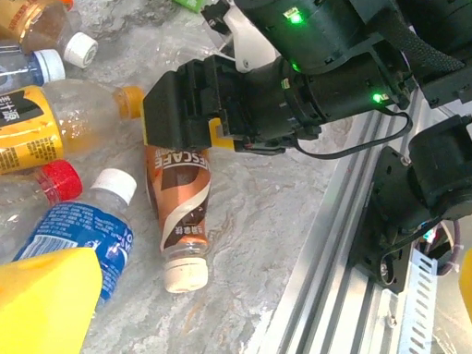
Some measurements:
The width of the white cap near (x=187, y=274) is 3 centimetres.
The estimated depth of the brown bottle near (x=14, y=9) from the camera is 30 centimetres.
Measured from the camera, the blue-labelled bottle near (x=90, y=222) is 23 centimetres away.
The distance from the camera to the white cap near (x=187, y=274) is 27 centimetres.
